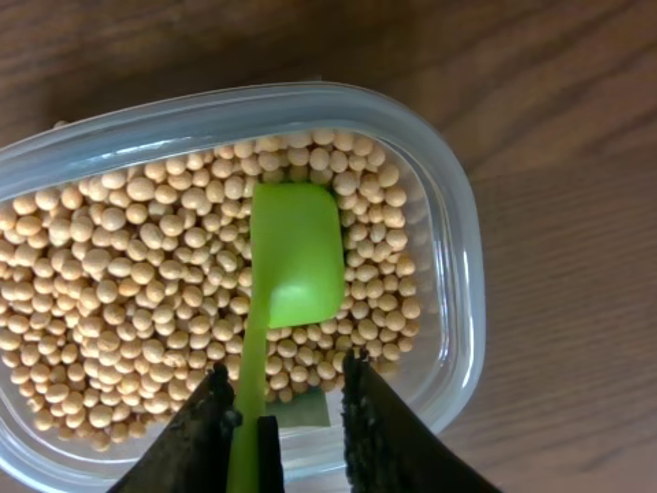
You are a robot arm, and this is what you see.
fingertips—the scoop distance (cm)? Answer in JSON. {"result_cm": 4.4}
